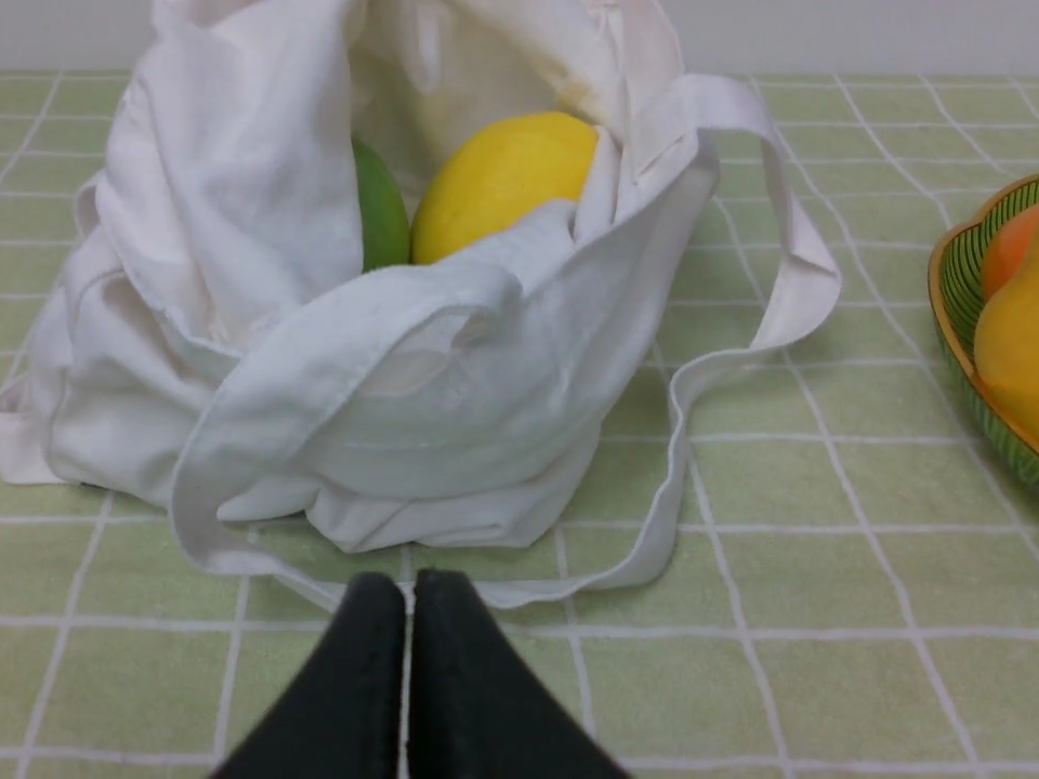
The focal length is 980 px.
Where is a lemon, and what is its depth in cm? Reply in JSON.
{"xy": [517, 166], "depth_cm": 32.5}
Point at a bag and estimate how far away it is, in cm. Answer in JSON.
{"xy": [262, 385], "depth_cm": 20.5}
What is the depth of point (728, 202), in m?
0.441
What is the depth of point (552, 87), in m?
0.350
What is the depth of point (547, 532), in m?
0.297
